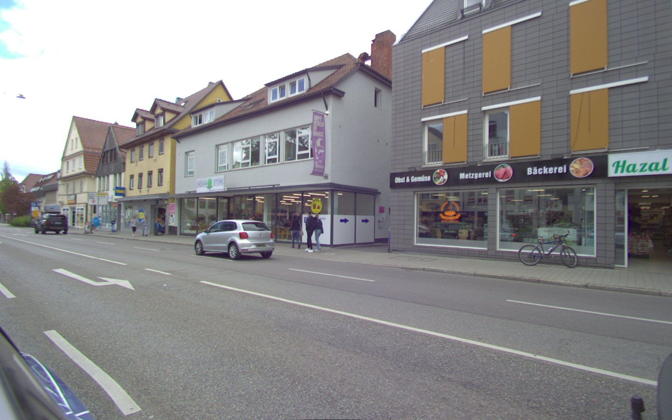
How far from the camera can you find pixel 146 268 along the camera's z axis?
9422 millimetres

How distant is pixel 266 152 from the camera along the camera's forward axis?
21.6 m

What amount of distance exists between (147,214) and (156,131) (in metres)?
7.69

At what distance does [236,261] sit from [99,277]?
13.5 ft

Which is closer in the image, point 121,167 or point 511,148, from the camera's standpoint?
point 511,148

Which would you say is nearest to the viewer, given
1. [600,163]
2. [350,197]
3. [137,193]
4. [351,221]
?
[600,163]

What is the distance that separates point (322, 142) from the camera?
58.6ft

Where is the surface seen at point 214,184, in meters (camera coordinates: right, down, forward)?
(-7.72, -1.56, 23.22)

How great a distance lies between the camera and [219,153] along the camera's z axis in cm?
2508

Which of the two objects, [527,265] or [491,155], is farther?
[491,155]

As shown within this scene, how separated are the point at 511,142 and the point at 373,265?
6.44 meters

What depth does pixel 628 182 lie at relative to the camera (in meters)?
10.6

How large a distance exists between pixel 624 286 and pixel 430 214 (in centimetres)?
936

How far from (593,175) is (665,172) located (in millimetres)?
1593

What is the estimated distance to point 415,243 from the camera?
14.7 meters

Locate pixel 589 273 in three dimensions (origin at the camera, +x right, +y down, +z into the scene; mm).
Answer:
(6830, 1646, 9204)

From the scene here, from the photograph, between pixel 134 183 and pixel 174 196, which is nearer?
pixel 174 196

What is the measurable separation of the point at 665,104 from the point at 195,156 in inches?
1033

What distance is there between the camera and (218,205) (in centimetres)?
2546

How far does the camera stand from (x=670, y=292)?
23.7 ft

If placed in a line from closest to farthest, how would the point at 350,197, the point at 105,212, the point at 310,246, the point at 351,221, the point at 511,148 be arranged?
the point at 511,148
the point at 310,246
the point at 351,221
the point at 350,197
the point at 105,212

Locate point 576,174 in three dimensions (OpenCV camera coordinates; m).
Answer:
(7.72, -1.04, 10.95)

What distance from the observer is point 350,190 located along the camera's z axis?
63.3ft
